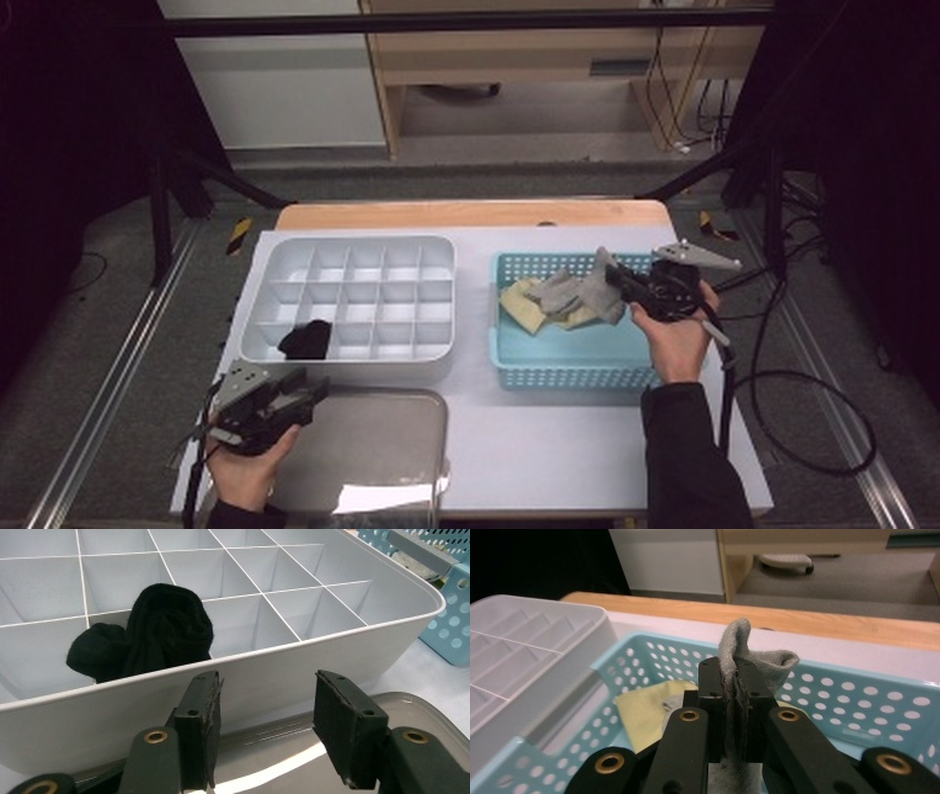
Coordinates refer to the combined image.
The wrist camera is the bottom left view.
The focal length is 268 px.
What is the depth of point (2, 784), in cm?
14.5
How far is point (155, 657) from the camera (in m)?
0.136
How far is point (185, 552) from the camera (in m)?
0.239
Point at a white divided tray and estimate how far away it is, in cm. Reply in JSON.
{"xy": [274, 677], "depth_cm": 15.5}
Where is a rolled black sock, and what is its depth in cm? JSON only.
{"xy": [148, 634], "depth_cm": 14.4}
